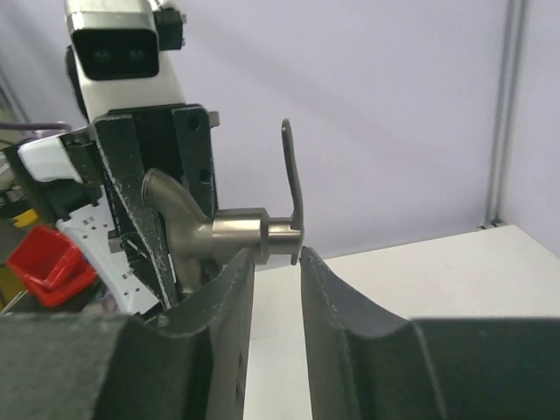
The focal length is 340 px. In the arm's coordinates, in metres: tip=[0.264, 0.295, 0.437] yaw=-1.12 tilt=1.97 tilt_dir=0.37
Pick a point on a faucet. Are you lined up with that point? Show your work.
Faucet: pixel (199, 238)
Spot straight below the gripper: below the image
Offset right in the image: about -0.039 m
Offset up in the image: about 0.019 m
Image right, in the arm's axes = (cos(yaw), sin(yaw)) = (cos(-1.12), sin(-1.12)) = (0.436, -0.900)
Image up, in the arm's axes = (-sin(yaw), cos(yaw)) = (0.900, 0.436)
Move = offset right * image right + offset up * image up = -0.039 * (0.436, -0.900) + 0.019 * (0.900, 0.436) = (0.000, 0.043) m
Target = tip + move = (0.264, 0.295) + (0.000, 0.043) = (0.264, 0.338) m
Length of the move = sqrt(0.000^2 + 0.043^2) = 0.043 m
Lined up (within 0.02 m)? 0.043 >= 0.02, so no
